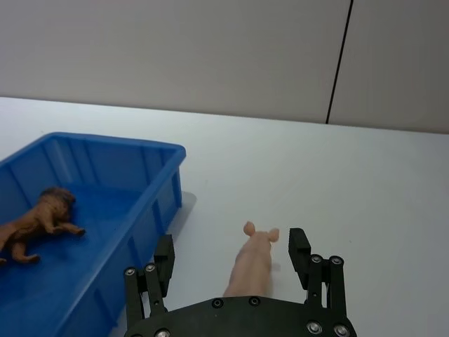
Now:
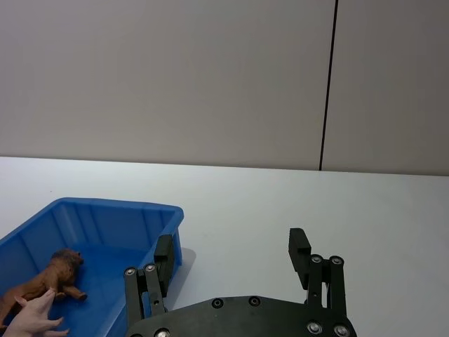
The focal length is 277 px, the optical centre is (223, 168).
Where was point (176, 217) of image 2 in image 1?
[177, 156]
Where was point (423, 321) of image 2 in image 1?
[424, 269]
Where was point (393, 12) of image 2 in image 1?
out of view
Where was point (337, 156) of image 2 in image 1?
[345, 110]
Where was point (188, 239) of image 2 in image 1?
[188, 183]
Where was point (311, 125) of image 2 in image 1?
[322, 74]
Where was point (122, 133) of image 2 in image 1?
[117, 73]
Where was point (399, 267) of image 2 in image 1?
[403, 219]
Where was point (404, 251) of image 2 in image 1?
[409, 205]
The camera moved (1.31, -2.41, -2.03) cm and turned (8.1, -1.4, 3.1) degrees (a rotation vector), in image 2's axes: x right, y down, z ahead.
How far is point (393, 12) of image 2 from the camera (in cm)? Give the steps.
In image 1: out of view, so can't triangulate
Depth by eye ≈ 41.1 cm
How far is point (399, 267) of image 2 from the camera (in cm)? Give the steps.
In image 1: (403, 219)
Lens distortion: small
With the camera's turn undone = (403, 219) rotated by (-8.1, 1.4, -3.1) degrees = (423, 251)
Disparity in x = 423 − 399 = 24 px
Pixels from centre = 423 − 223 = 200 px
Depth = (focal length × move right − pixels from centre × move ahead) ÷ disparity = (277 × 1.31 − 200 × (-2.03)) ÷ 24 = (362.87 − (-406)) ÷ 24 = 768.87 ÷ 24 = 32.0 cm
